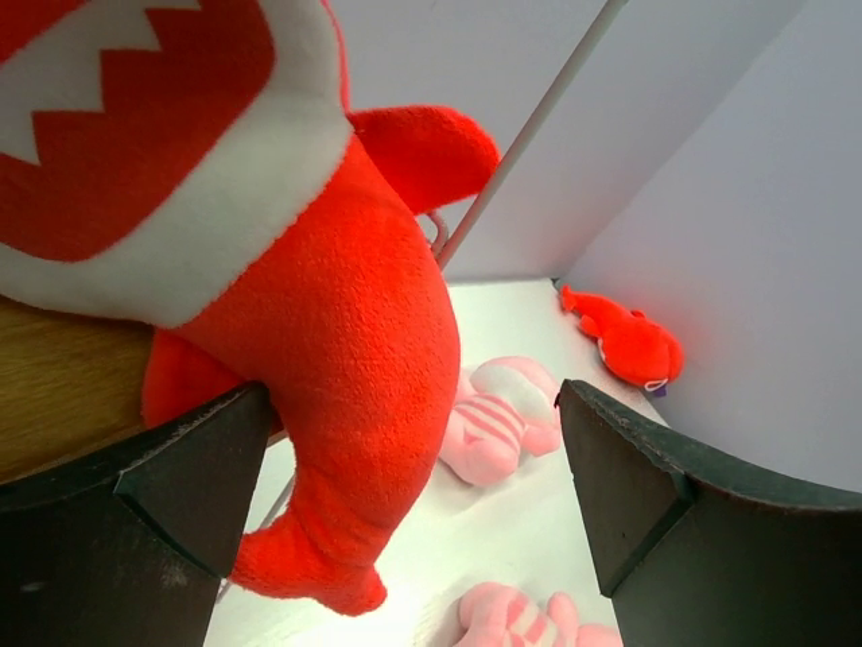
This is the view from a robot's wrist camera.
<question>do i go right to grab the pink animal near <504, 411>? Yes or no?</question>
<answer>Yes</answer>
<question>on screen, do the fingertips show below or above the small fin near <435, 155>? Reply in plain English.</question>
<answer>In the image, the fingertips are below the small fin near <435, 155>.</answer>
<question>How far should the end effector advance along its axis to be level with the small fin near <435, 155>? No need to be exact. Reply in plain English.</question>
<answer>The along-axis distance from the fingertips to the small fin near <435, 155> works out to 48 millimetres.</answer>
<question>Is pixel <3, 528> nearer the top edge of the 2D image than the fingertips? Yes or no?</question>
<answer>No.</answer>
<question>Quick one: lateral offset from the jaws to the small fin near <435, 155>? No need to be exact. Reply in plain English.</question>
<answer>Taken left-right from the claw, the small fin near <435, 155> is located 6 millimetres to the right.</answer>
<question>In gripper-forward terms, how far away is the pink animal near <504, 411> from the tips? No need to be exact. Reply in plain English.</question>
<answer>Only counting the approach direction, the pink animal near <504, 411> is forward of the fingertip plane by 187 millimetres.</answer>
